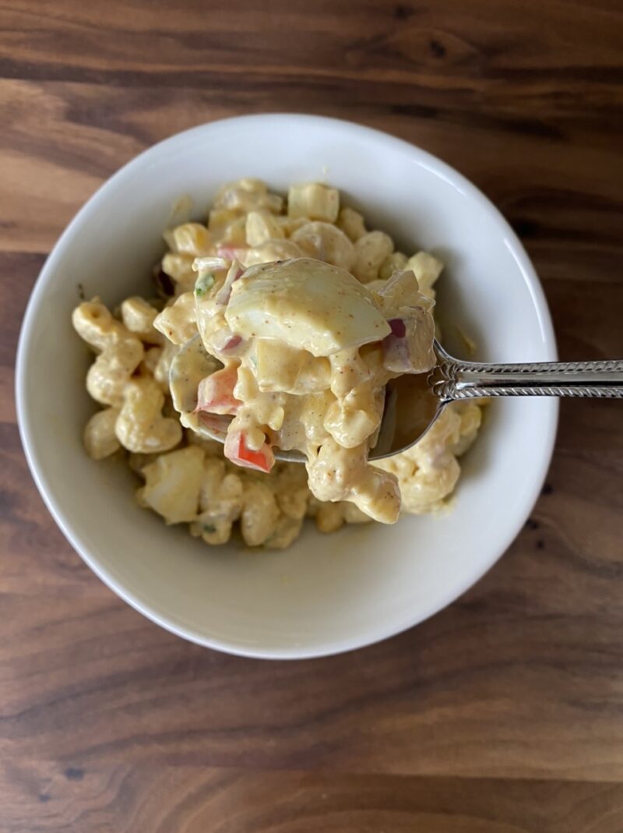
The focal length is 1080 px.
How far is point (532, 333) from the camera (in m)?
0.30
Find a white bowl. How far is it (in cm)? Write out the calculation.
Location: (316, 565)
Opposite edges: (275, 656), (304, 119)
Span in the image = √((304 - 275)² + (656 - 119)²) = 538 px
Physical span ≈ 15.3 cm
Distance from the camera = focal length · physical span / span in the image = 1080 · 15.3 / 538 = 30.7 cm
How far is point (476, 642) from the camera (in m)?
0.34
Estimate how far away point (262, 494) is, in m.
0.32
